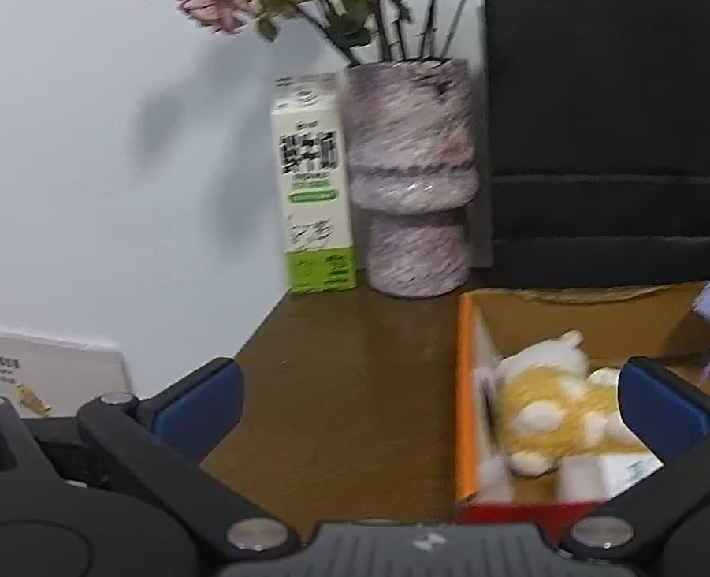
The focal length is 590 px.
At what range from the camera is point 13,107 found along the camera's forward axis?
79.5cm

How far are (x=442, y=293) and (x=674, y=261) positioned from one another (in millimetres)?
246

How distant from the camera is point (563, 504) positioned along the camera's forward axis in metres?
0.222

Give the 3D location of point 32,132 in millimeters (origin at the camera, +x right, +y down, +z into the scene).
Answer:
(-512, -224, 801)

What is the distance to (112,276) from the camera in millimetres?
854

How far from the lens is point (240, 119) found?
2.336 ft

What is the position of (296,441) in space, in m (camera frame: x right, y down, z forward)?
(-0.043, 0.108, 0.406)

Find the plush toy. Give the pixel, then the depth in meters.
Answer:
(555,411), 0.313 meters

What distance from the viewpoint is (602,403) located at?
314 millimetres

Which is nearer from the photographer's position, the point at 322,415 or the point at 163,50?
the point at 322,415

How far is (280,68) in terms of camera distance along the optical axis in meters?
0.676

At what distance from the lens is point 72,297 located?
894 mm

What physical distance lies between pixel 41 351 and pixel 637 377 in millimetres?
1046

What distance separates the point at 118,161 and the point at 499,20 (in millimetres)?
556

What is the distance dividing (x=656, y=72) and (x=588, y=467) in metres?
0.395

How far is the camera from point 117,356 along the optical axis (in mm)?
906

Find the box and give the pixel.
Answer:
(477, 321)

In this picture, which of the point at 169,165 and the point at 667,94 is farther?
the point at 169,165

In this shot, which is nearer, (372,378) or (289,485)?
(289,485)
